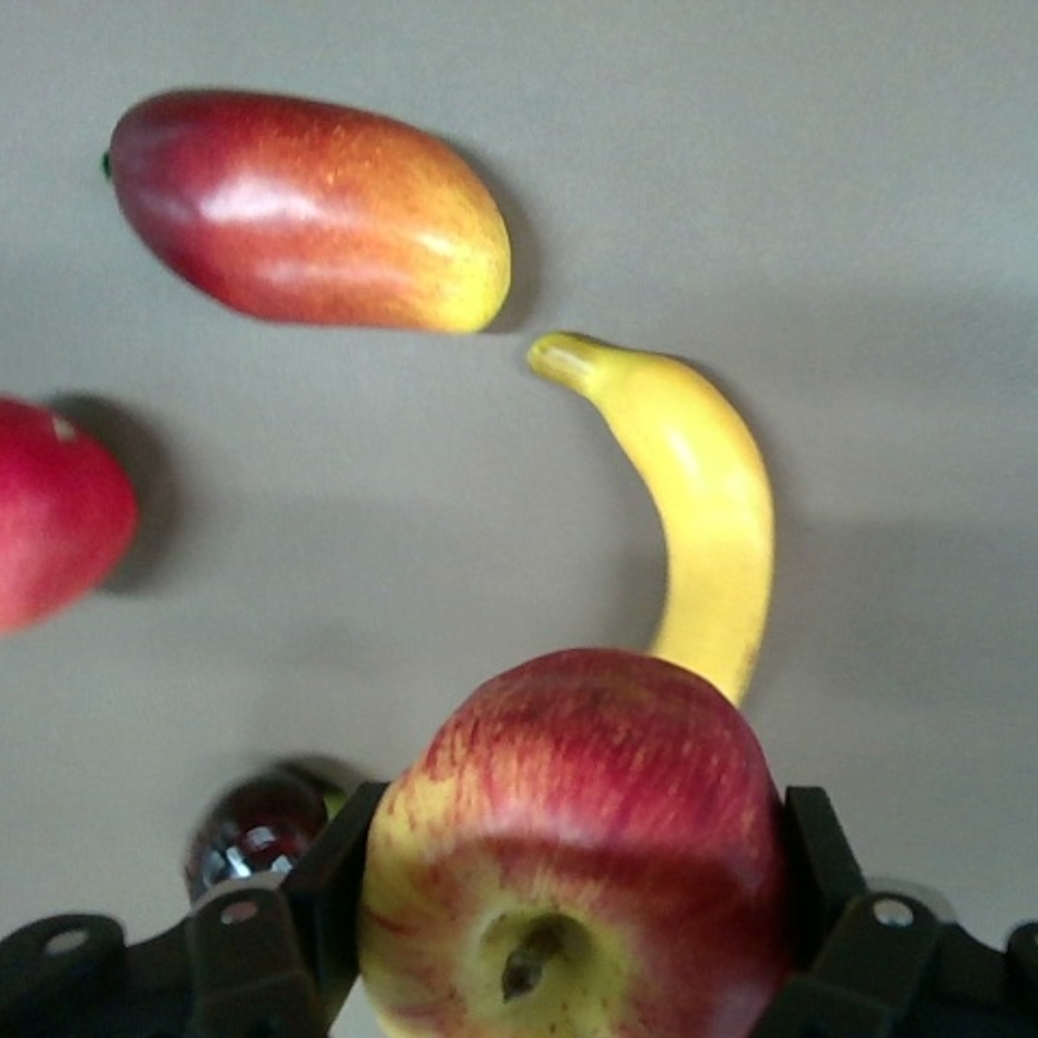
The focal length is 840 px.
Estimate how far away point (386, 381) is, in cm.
30.1
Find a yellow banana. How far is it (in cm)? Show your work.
Pixel: (701, 509)
Edge pixels: (619, 348), (753, 664)
Size in the image = √((753 - 619)² + (664 - 348)²) = 343 px
True size ≈ 11.6 cm
Depth = focal length · true size / size in the image = 840 · 11.6 / 343 = 28.4 cm
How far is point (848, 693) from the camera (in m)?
0.33
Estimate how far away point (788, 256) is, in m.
0.28
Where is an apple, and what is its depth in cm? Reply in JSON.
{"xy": [569, 866], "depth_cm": 11.8}
